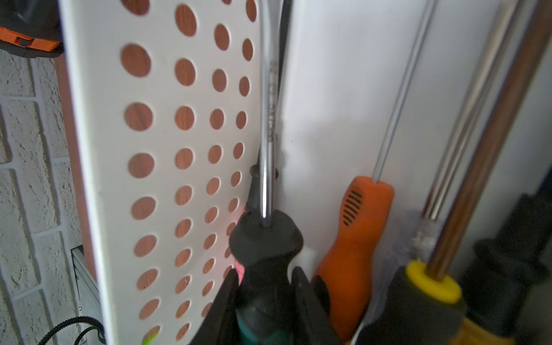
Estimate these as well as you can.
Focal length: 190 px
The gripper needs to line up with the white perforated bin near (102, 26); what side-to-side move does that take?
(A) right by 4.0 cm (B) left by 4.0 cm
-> (B) left by 4.0 cm
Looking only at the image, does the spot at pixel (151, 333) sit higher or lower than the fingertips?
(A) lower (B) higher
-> (A) lower
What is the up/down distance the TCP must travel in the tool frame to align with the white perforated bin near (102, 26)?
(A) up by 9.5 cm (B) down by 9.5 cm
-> (A) up by 9.5 cm
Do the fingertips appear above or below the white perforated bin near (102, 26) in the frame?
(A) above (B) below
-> (B) below
